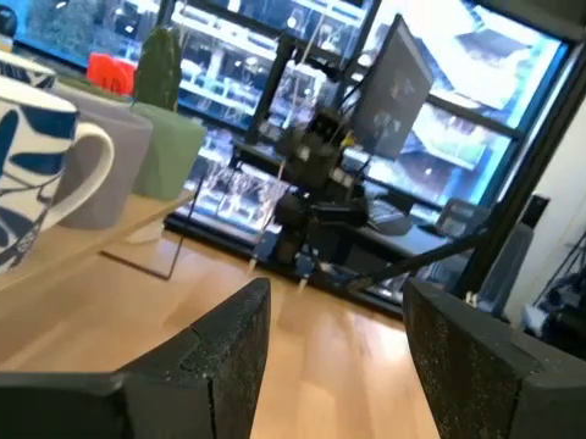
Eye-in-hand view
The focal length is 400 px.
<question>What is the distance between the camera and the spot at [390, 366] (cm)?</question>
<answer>Roughly 61.8 centimeters</answer>
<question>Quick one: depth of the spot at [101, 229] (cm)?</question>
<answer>Roughly 34.8 centimeters</answer>
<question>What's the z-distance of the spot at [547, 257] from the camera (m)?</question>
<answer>Roughly 3.287 meters</answer>
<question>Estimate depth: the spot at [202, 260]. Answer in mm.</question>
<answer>Roughly 732 millimeters</answer>
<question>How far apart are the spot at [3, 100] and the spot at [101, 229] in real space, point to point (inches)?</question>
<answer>Roughly 6.7 inches</answer>
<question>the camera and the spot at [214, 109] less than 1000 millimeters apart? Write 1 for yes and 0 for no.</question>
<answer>0</answer>
